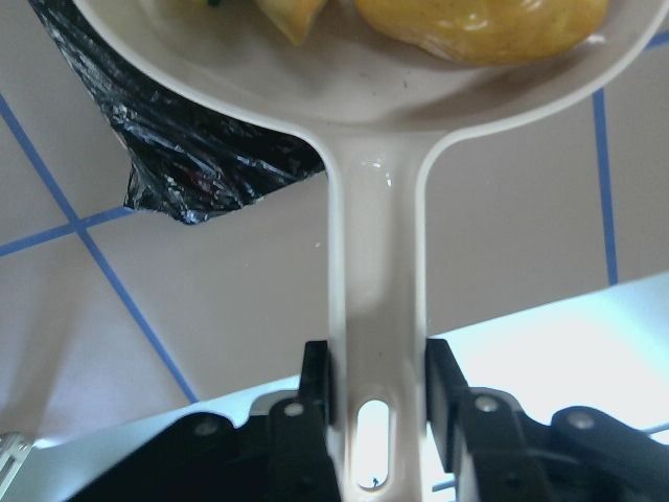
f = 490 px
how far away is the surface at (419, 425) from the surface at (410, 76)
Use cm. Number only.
12.2
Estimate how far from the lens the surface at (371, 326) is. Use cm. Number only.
14.4
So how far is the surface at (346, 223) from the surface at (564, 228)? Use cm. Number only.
39.6
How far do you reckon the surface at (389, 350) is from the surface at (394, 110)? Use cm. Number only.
8.8
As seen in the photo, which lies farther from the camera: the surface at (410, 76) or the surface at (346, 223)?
surface at (410, 76)
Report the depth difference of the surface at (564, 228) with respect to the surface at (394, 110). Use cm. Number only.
30.1
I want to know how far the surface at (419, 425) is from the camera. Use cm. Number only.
14.2
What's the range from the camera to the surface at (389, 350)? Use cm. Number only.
14.3
